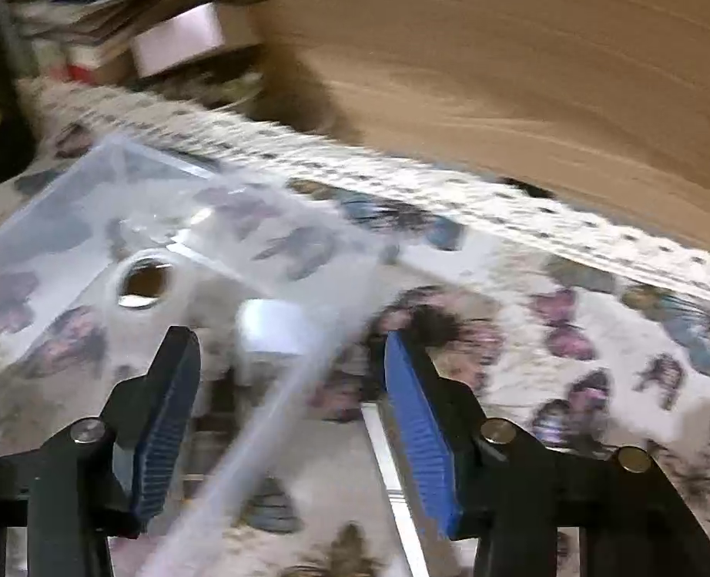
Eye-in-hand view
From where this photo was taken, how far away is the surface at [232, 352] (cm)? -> About 23.9 centimeters
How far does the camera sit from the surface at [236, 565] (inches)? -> About 6.9 inches
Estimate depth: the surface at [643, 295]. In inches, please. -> About 11.3 inches
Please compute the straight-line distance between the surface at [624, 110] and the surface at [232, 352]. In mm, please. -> About 324 millimeters
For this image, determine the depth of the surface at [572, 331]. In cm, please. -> About 27.1 centimeters
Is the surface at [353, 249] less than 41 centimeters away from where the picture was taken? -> Yes
